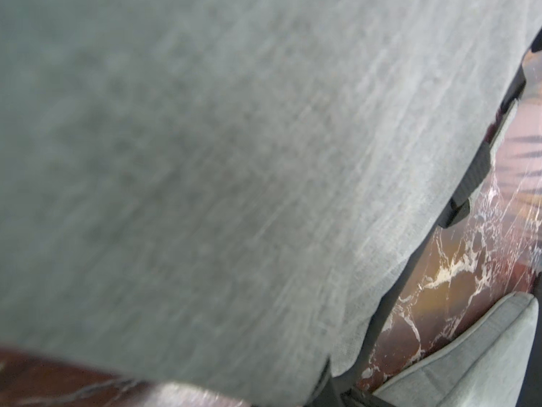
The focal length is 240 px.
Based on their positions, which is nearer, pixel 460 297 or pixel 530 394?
pixel 460 297

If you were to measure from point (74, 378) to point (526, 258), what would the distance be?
1.895ft

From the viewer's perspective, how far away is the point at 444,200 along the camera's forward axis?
102 mm

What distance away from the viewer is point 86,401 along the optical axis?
0.074 meters

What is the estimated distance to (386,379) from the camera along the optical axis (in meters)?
0.170

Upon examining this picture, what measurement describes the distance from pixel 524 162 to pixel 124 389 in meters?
0.413

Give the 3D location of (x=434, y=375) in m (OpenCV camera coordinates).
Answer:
(0.125, 0.123, 0.175)

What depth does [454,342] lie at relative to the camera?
0.704ft

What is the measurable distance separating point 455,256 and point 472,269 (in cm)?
5.8

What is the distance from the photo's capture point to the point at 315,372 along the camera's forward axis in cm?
7.1

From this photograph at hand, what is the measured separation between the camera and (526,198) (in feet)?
0.997

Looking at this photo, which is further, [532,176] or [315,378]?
[532,176]

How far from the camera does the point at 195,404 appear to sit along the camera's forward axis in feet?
0.302

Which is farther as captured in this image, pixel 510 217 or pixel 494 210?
pixel 510 217

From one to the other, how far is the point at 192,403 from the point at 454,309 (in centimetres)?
24.7

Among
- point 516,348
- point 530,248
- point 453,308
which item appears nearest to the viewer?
point 453,308

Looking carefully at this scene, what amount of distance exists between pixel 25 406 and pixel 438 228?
0.710 ft

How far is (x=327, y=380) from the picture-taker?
67 millimetres

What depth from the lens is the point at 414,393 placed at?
0.157 m

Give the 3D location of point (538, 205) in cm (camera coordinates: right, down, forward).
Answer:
(43.4, 0.3, 35.2)

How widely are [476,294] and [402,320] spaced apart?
160 mm

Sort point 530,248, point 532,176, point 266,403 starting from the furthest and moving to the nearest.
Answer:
point 530,248 → point 532,176 → point 266,403

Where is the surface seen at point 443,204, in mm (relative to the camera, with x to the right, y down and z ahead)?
(78, 0, 103)
